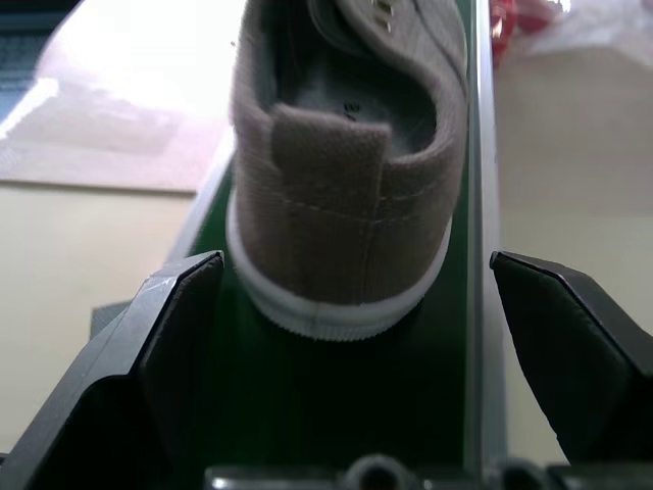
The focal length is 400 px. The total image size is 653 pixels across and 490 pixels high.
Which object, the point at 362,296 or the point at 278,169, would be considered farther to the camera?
the point at 362,296

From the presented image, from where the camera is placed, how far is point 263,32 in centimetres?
9.6

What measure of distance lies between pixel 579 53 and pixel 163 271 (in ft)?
0.974

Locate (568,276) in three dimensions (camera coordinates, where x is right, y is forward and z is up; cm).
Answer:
(4.7, 7.7, -0.6)

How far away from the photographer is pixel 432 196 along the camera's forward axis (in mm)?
78

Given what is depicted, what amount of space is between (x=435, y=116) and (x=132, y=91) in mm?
240

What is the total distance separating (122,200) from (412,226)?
0.601 feet

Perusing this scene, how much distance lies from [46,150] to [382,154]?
245 millimetres

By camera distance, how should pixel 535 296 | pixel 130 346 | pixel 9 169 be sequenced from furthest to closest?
1. pixel 9 169
2. pixel 535 296
3. pixel 130 346

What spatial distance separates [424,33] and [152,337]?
95mm

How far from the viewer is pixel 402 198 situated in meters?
0.073

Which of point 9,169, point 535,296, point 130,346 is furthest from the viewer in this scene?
point 9,169

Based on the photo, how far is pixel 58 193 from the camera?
0.216 m

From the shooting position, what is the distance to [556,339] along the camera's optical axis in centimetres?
7.5

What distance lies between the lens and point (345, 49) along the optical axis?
10.0 cm

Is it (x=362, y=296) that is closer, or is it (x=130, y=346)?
(x=130, y=346)

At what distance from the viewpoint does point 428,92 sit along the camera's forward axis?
0.093 meters

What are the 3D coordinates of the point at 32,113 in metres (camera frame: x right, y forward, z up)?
(-0.190, 0.255, 0.085)

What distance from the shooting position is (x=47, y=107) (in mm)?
257

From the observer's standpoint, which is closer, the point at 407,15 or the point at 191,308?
the point at 191,308

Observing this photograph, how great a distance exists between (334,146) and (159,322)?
4.1 centimetres

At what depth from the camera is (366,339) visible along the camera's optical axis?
10.4 cm

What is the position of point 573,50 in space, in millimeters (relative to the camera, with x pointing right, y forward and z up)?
(161, 258, 128)
